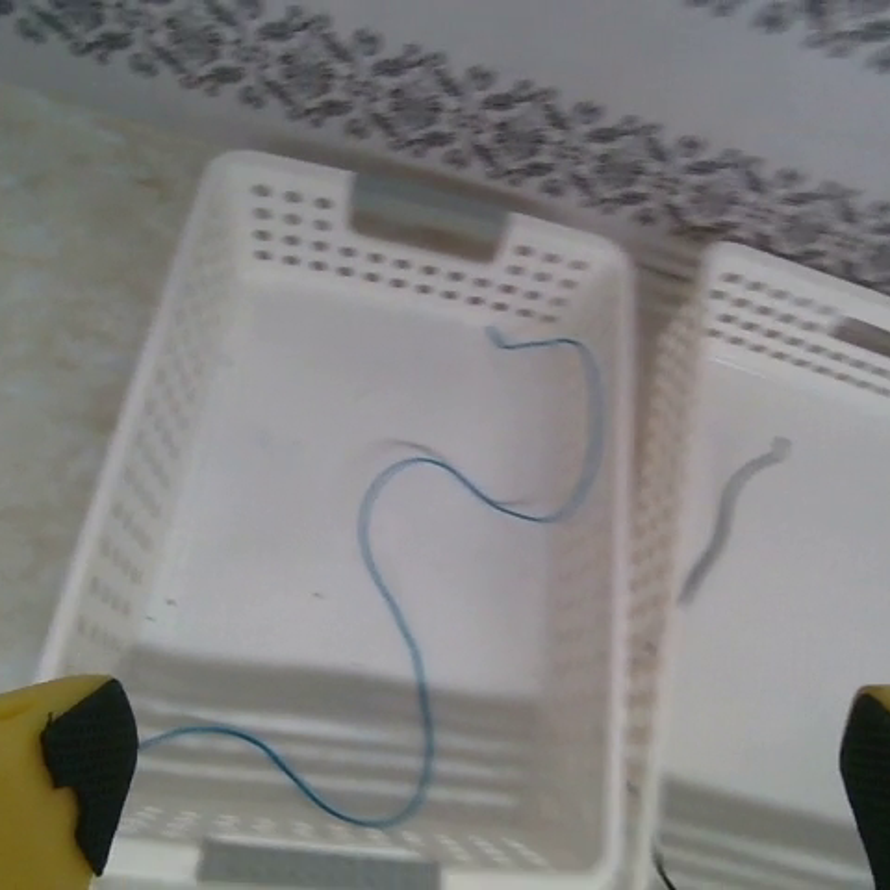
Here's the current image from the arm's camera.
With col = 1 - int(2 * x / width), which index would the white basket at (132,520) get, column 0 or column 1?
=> column 1
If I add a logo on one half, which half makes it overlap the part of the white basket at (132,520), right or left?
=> left
